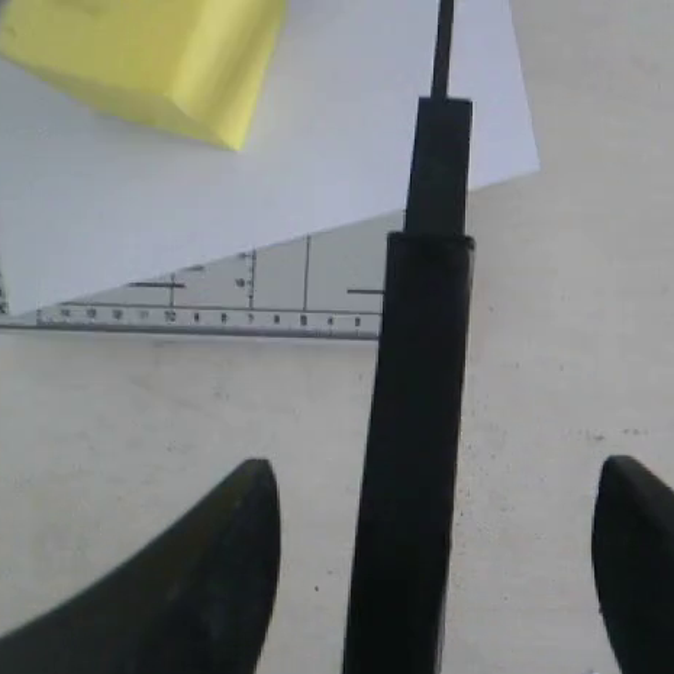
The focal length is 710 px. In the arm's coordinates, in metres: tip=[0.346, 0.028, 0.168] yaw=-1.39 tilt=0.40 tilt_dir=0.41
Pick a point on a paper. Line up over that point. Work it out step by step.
Paper: at (268, 160)
Spot straight below the gripper: (470, 410)
Gap right in the picture ≈ -0.077 m
Gap up in the picture ≈ 0.096 m
Picture right, in the arm's axes = (cos(yaw), sin(yaw)) = (cos(-1.39), sin(-1.39)) = (0.180, -0.984)
Picture up, in the arm's axes = (-sin(yaw), cos(yaw)) = (0.984, 0.180)
Move = gap right * picture right + gap up * picture up = -0.077 * (0.180, -0.984) + 0.096 * (0.984, 0.180) = (0.081, 0.093) m
Goal = tip + move = (0.346, 0.028) + (0.081, 0.093) = (0.427, 0.121) m
Length of the move = sqrt(0.081^2 + 0.093^2) = 0.123 m
Lined up to begin with (within 0.02 m)? 0.123 >= 0.02, so no
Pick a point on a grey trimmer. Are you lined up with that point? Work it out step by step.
Grey trimmer: at (196, 296)
Spot straight below the gripper: (470, 410)
Gap right in the picture ≈ -0.103 m
Gap up in the picture ≈ 0.043 m
Picture right, in the arm's axes = (cos(yaw), sin(yaw)) = (cos(-1.39), sin(-1.39)) = (0.180, -0.984)
Picture up, in the arm's axes = (-sin(yaw), cos(yaw)) = (0.984, 0.180)
Move = gap right * picture right + gap up * picture up = -0.103 * (0.180, -0.984) + 0.043 * (0.984, 0.180) = (0.024, 0.109) m
Goal = tip + move = (0.346, 0.028) + (0.024, 0.109) = (0.370, 0.137) m
Length of the move = sqrt(0.024^2 + 0.109^2) = 0.112 m
Lined up (within 0.02 m)? 0.112 >= 0.02, so no
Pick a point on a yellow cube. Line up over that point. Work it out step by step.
Yellow cube: at (138, 51)
Spot straight below the gripper: (470, 410)
Gap right in the picture ≈ -0.097 m
Gap up in the picture ≈ 0.112 m
Picture right, in the arm's axes = (cos(yaw), sin(yaw)) = (cos(-1.39), sin(-1.39)) = (0.180, -0.984)
Picture up, in the arm's axes = (-sin(yaw), cos(yaw)) = (0.984, 0.180)
Move = gap right * picture right + gap up * picture up = -0.097 * (0.180, -0.984) + 0.112 * (0.984, 0.180) = (0.093, 0.116) m
Goal = tip + move = (0.346, 0.028) + (0.093, 0.116) = (0.439, 0.144) m
Length of the move = sqrt(0.093^2 + 0.116^2) = 0.149 m
Lined up to begin with (within 0.02 m)? 0.149 >= 0.02, so no
